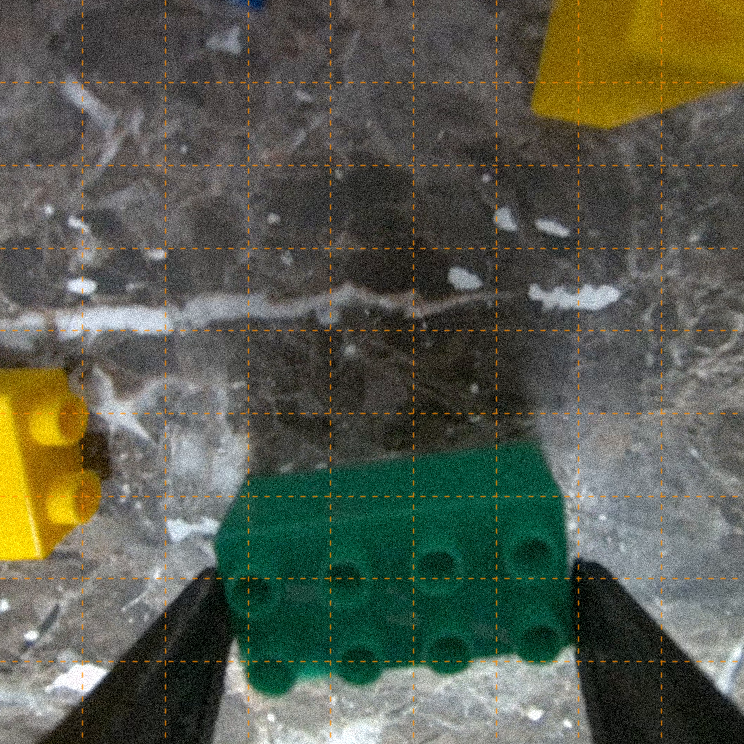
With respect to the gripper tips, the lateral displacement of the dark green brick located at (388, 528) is 0.001 m left.
